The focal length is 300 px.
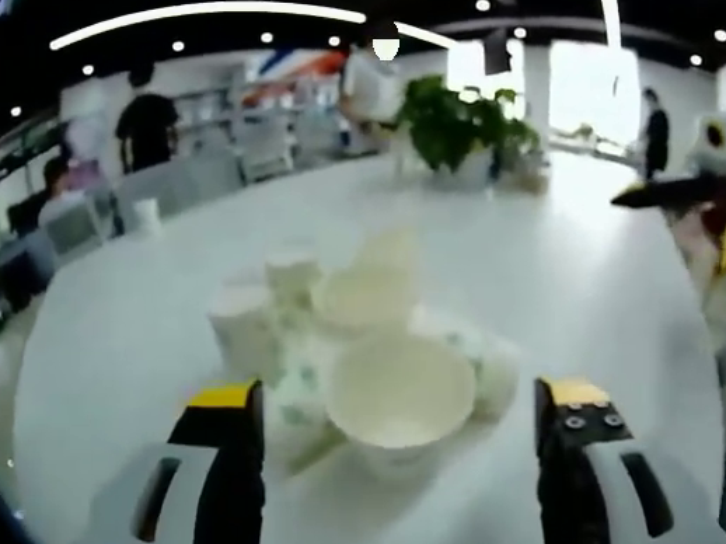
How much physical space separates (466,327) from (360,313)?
7.7cm

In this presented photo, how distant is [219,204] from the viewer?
81.5 cm

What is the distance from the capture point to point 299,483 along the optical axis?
0.16 m

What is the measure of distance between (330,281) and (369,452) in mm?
135

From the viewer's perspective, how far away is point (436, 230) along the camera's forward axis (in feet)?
1.65

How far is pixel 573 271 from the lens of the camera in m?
0.35

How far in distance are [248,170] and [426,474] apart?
2905mm

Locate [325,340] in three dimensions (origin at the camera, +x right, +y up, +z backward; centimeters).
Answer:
(-2.5, -4.4, -19.2)

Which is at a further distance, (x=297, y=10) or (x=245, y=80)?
(x=245, y=80)

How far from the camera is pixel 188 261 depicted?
479 mm

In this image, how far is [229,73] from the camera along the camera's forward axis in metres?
3.77

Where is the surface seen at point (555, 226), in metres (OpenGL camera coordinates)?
(0.369, 0.085, -0.485)

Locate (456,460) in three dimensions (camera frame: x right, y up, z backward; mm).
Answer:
(60, -130, -167)

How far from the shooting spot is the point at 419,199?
2.166ft

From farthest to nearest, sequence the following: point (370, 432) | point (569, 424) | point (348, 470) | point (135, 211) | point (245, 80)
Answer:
point (245, 80)
point (135, 211)
point (348, 470)
point (370, 432)
point (569, 424)

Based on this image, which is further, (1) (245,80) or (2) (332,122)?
(1) (245,80)

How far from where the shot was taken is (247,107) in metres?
4.19

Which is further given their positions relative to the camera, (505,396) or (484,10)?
(484,10)

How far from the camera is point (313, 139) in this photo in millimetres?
2697

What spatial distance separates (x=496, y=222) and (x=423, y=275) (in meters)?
0.24

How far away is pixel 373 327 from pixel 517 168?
72.1cm

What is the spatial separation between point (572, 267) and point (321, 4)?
4986mm

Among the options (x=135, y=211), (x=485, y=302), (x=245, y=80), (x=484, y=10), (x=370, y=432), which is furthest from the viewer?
(x=245, y=80)
